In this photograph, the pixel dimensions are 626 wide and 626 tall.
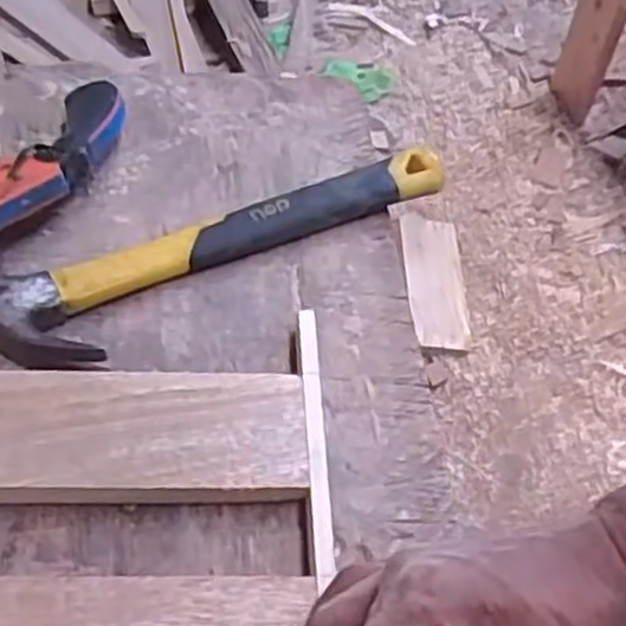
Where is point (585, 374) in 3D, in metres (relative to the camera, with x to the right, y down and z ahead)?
(0.454, 0.104, 1.469)

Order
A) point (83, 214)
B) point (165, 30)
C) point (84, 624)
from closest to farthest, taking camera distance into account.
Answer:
point (84, 624)
point (83, 214)
point (165, 30)

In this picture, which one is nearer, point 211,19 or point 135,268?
point 135,268

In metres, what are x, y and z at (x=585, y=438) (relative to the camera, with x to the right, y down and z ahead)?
(0.434, 0.203, 1.402)

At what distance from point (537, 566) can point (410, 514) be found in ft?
0.449

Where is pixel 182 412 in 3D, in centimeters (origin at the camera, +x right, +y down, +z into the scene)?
(-7.4, 5.6, 46.9)

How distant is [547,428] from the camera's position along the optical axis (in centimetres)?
140.6

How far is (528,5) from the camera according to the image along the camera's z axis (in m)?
2.129

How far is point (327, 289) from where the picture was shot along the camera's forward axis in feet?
1.858

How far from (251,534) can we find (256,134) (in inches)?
12.69

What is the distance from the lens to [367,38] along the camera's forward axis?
1839mm

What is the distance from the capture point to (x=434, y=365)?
138.8 cm

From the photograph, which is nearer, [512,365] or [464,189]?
[512,365]

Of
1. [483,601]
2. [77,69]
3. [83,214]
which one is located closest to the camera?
[483,601]

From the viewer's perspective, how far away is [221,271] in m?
0.559

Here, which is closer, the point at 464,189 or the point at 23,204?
the point at 23,204

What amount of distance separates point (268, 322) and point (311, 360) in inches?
2.04

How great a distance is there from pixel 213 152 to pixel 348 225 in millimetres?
118

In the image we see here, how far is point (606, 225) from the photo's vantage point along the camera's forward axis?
167.1 centimetres

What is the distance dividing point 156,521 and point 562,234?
134.6 centimetres

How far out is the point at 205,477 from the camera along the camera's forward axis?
0.448 meters

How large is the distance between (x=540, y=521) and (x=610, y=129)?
3.022ft

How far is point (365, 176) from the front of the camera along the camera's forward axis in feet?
1.982
